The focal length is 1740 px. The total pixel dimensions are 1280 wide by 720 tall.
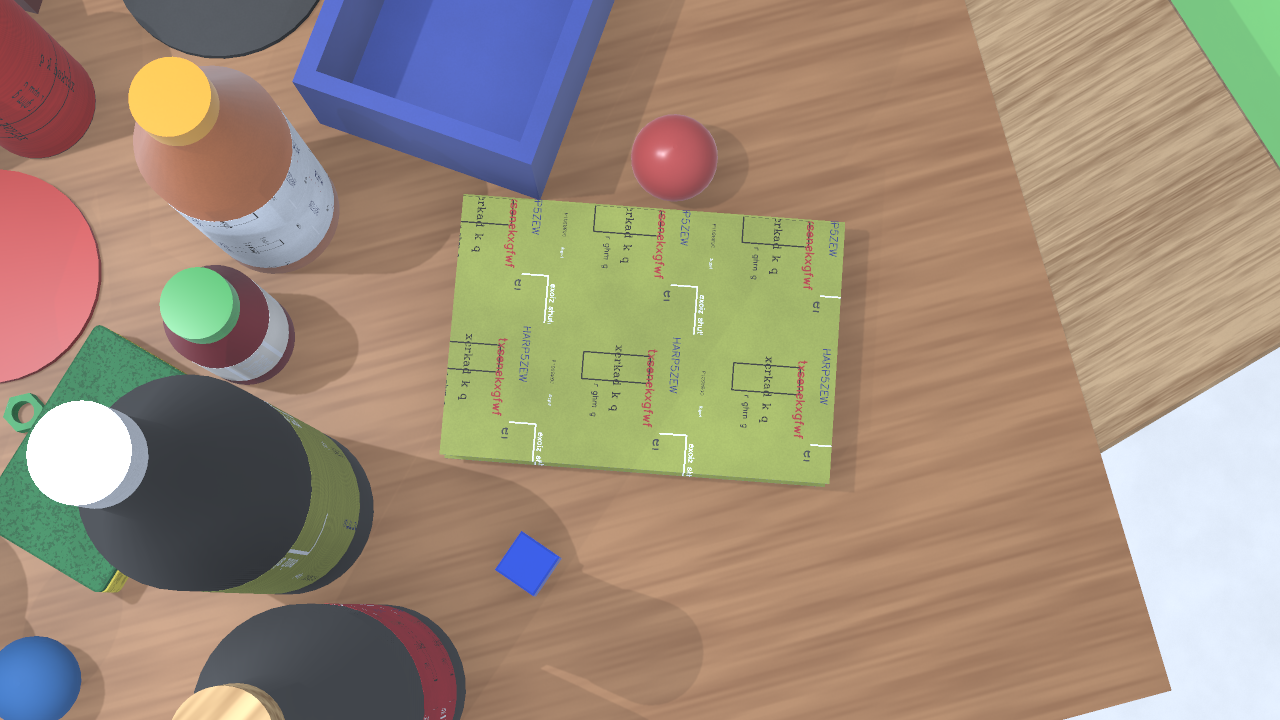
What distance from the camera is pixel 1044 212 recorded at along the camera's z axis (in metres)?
0.814

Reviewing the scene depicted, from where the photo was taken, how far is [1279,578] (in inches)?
56.40

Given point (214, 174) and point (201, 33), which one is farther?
point (201, 33)

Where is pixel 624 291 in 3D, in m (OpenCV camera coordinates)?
(-0.007, -0.031, 0.787)

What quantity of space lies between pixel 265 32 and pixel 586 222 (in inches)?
7.12

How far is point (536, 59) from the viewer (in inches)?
32.31

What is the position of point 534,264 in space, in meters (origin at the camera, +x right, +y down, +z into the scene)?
(-0.048, -0.043, 0.789)

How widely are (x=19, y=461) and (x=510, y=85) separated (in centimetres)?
28.0

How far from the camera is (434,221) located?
81.3cm

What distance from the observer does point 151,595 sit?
31.05 inches

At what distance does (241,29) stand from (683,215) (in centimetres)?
22.9

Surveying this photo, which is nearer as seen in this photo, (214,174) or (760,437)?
(214,174)

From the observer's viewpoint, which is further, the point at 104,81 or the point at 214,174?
the point at 104,81

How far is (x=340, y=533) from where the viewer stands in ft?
2.362

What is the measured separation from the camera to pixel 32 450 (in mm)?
496

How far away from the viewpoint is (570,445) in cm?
77.7

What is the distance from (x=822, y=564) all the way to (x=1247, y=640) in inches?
30.36

